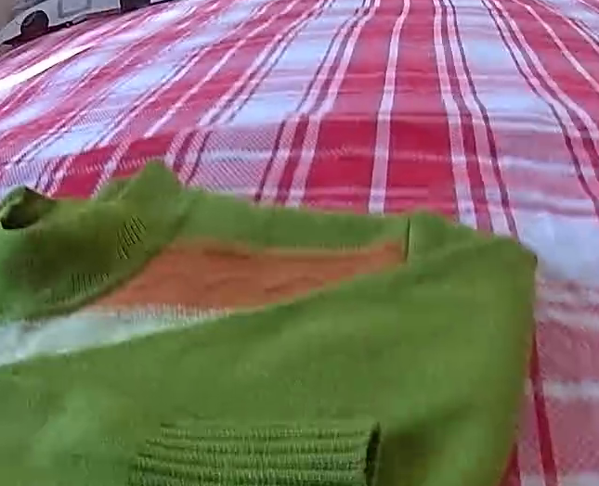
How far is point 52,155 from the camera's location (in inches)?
16.51

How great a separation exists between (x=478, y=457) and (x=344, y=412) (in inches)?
1.55

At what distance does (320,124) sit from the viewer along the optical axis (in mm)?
355

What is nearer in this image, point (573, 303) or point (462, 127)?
point (573, 303)

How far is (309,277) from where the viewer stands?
0.219 meters

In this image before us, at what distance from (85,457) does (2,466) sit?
0.099 ft

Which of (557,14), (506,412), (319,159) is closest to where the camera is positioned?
(506,412)

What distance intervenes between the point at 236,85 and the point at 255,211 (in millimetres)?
253

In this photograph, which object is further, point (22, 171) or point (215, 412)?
point (22, 171)

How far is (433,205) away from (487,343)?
0.118 m

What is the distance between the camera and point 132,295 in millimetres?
230

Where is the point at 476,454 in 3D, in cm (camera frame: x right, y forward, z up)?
(4.4, 12.7, -5.0)

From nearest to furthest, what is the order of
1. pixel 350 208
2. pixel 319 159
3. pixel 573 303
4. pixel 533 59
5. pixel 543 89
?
pixel 573 303 → pixel 350 208 → pixel 319 159 → pixel 543 89 → pixel 533 59

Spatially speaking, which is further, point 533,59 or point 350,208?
point 533,59

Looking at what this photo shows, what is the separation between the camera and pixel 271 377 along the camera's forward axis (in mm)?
167

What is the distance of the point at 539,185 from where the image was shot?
27.2cm

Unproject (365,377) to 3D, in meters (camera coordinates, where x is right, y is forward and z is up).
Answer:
(0.019, 0.160, -0.038)

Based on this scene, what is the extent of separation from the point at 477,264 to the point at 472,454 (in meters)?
0.080

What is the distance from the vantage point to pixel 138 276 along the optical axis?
0.240m

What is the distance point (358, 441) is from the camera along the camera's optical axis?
12.8cm

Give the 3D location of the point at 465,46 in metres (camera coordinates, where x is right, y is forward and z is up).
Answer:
(0.153, 0.513, 0.198)

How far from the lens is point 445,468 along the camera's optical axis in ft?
0.410

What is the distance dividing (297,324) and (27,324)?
12.4 centimetres
